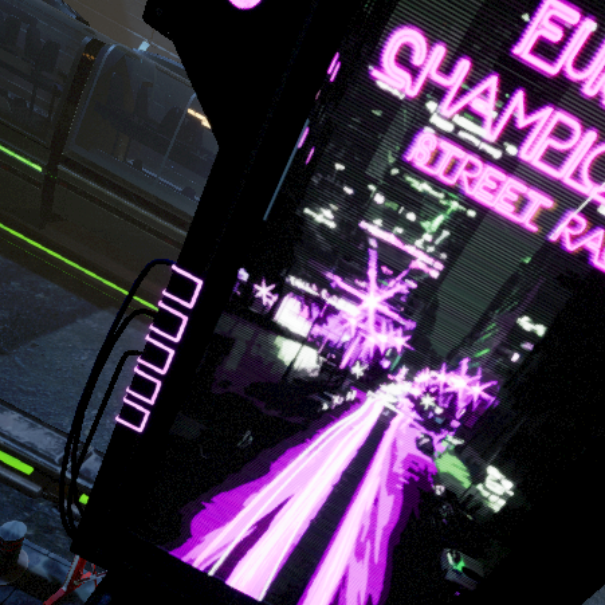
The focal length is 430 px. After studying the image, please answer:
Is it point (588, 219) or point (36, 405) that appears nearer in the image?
point (588, 219)

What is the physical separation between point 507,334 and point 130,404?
4.66ft

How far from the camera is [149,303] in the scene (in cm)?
1278

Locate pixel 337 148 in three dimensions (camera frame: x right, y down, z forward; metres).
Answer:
(0.11, -0.48, 1.41)

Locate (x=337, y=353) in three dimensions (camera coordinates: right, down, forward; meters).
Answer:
(0.13, 0.19, 1.57)

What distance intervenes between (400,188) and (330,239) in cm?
27

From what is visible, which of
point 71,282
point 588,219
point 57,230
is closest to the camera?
point 588,219

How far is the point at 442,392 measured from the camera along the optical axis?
5.04ft

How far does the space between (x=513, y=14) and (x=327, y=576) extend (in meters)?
2.16

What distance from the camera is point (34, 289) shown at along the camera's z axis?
36.7ft

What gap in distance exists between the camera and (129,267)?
14.1m

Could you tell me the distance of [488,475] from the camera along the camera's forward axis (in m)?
1.58

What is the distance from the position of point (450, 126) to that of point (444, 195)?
0.63ft

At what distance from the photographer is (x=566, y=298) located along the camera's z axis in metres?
1.39

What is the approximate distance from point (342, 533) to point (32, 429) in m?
6.33

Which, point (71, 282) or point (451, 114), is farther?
point (71, 282)

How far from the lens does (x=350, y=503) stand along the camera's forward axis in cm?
172

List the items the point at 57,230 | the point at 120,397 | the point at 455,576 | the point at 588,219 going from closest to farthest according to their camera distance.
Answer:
the point at 588,219
the point at 455,576
the point at 120,397
the point at 57,230

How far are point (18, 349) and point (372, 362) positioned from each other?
9.59 m

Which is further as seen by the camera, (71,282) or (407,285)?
(71,282)

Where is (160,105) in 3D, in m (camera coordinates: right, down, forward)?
(-8.61, -11.80, 27.82)

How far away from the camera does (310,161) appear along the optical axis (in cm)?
144

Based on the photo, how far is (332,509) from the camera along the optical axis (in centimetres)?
174
